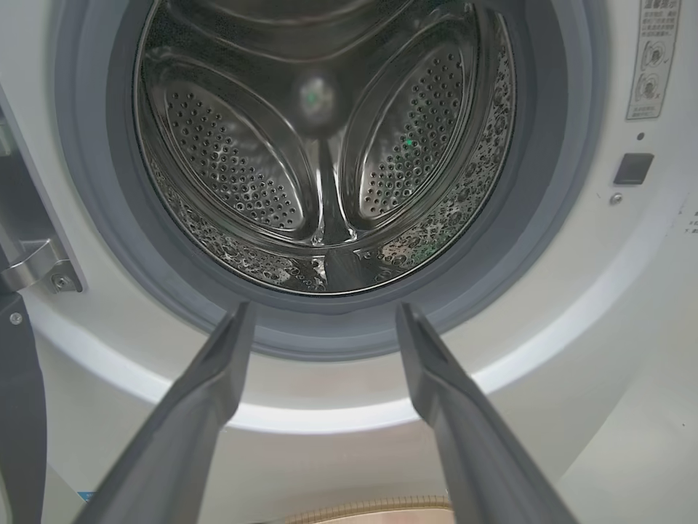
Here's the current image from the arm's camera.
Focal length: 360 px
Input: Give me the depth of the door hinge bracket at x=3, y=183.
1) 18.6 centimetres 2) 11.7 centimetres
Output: 1
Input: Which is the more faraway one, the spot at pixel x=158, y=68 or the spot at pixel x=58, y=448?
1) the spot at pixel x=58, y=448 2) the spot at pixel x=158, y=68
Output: 2
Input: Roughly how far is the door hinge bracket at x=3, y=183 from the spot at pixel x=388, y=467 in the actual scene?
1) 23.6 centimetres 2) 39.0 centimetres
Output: 2
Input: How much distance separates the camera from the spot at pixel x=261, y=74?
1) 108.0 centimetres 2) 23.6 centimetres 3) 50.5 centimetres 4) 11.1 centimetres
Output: 3
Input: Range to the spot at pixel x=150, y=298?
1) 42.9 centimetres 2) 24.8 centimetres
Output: 2
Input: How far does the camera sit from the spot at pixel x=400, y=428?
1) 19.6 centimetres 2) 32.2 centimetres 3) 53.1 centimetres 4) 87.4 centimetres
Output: 2
